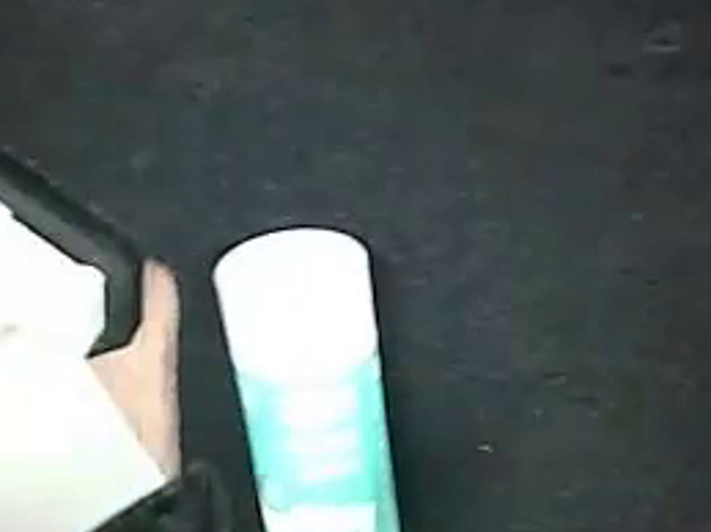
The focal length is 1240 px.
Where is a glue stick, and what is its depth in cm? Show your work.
Location: (314, 484)
Opposite edges: (259, 500), (394, 474)
Apparent size = sqrt((394 - 259)^2 + (500 - 474)^2) = 137 px
Actual size ≈ 2.0 cm
Depth = focal length * actual size / apparent size = 1240 * 2.0 / 137 = 18.1 cm
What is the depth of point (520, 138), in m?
0.163
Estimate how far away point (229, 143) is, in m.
0.169
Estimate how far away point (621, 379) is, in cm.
18.0
